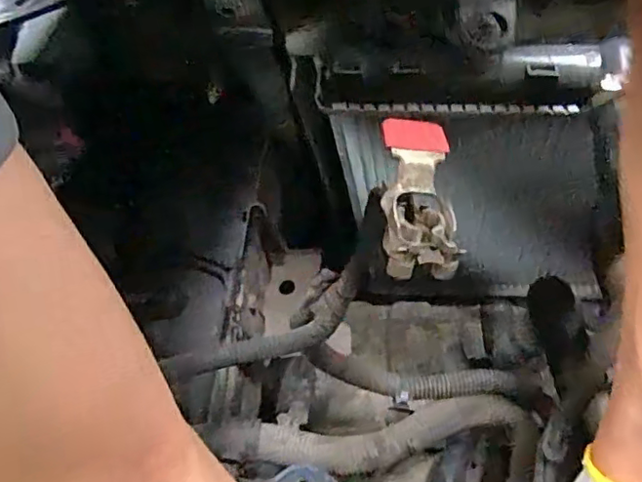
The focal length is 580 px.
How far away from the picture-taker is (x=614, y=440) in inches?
11.00

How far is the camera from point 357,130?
45.8 centimetres

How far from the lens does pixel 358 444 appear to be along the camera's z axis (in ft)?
1.30

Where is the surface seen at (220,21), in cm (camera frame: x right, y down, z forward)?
(-7.1, -16.4, 43.8)

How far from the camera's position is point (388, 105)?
39.6 centimetres

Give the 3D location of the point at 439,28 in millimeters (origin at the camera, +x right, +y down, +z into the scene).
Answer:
(85, -150, 390)

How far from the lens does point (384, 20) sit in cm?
40.6

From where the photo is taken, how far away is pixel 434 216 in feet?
0.81

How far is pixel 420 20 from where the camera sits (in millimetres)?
395

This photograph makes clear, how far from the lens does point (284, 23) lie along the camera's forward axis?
16.74 inches

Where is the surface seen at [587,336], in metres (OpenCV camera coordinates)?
(0.211, 0.075, 0.432)

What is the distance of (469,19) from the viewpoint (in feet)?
1.23
